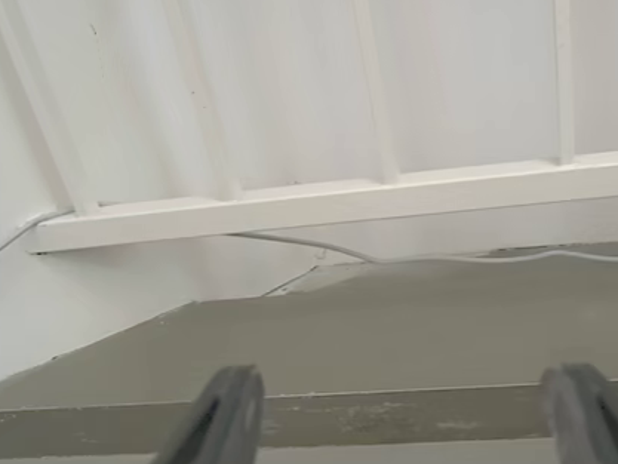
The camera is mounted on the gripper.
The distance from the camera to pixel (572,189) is 30.5in.
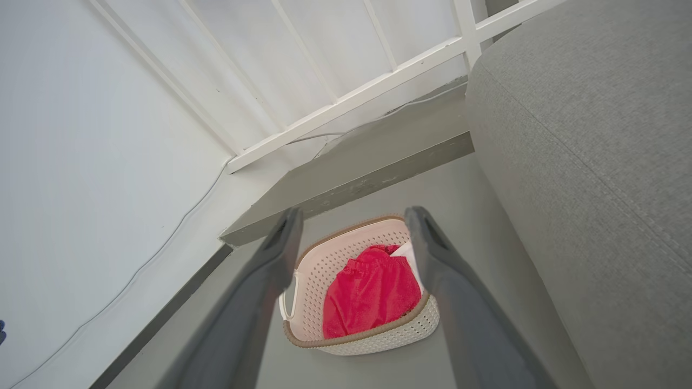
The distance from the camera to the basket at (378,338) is 16.7in.
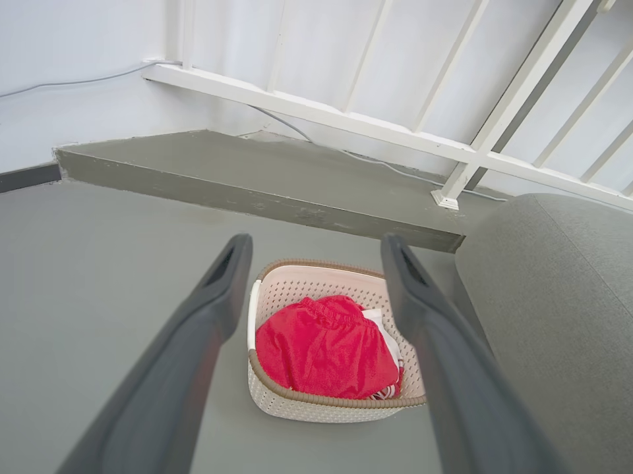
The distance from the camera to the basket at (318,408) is 16.9in.
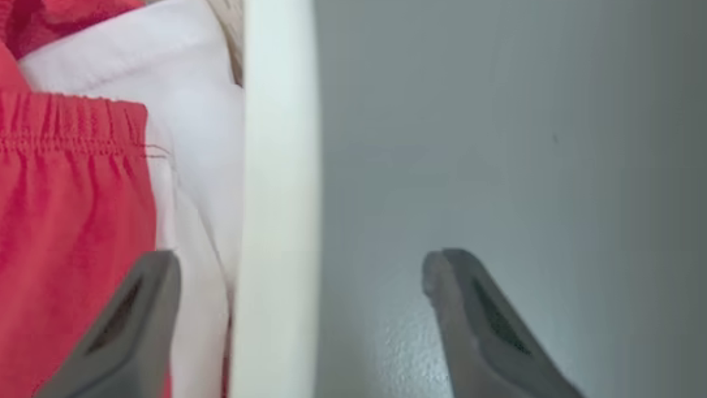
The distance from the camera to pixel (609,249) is 8.8in.
